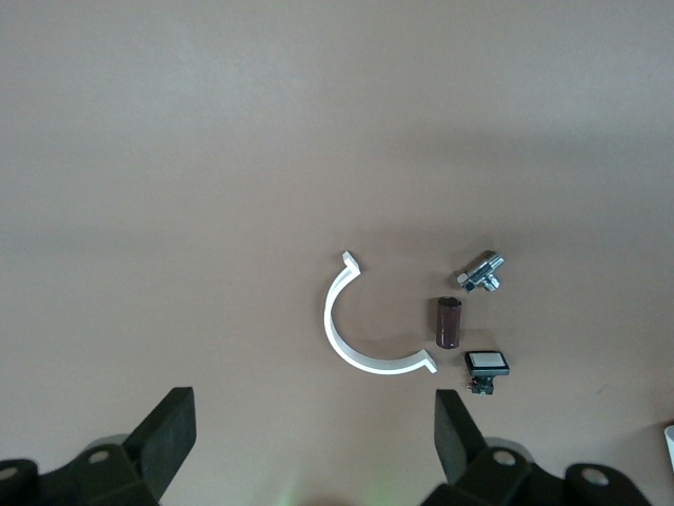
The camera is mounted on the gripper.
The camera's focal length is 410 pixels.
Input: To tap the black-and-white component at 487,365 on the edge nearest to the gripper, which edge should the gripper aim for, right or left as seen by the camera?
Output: left
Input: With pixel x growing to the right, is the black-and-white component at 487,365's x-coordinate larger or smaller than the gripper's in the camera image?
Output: larger
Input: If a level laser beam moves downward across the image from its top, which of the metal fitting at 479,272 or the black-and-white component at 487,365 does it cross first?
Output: the metal fitting
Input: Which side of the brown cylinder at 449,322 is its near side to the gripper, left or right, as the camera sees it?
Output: left
